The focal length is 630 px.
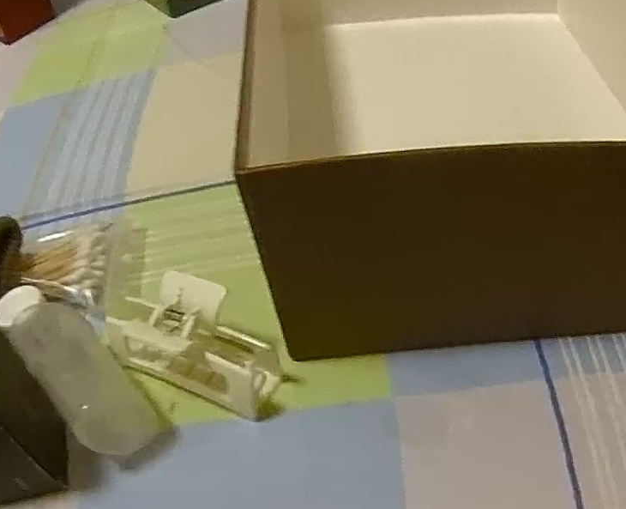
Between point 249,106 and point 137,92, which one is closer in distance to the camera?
point 249,106

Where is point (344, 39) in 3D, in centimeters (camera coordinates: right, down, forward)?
(2.8, -17.7, 50.6)

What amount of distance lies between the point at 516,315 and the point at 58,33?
56.5 cm

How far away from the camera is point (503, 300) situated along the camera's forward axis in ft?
0.896

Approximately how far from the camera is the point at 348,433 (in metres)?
0.275

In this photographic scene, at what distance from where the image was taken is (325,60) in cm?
48.6

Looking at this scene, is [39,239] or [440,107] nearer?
[39,239]

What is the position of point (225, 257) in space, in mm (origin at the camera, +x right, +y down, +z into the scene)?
(-49, 2, 361)

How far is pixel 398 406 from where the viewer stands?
281 millimetres

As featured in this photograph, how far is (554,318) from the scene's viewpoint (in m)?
0.283

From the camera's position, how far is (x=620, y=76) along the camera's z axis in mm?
414

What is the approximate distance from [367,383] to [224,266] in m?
0.112

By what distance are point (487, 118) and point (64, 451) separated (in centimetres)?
33.1

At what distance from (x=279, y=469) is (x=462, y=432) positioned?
82 millimetres

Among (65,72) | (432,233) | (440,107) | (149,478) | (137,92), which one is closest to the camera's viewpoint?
(432,233)

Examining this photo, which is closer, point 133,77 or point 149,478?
point 149,478

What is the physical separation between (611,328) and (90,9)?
0.619 m

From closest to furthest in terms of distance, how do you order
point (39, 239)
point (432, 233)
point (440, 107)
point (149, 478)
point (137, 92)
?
point (432, 233)
point (149, 478)
point (39, 239)
point (440, 107)
point (137, 92)

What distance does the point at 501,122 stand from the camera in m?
0.415

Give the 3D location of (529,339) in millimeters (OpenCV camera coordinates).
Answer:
(104, 37, 295)

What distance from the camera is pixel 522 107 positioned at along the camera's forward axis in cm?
42.5

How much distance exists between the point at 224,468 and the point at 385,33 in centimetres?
38.0

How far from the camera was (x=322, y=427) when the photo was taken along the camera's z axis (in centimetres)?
27.8
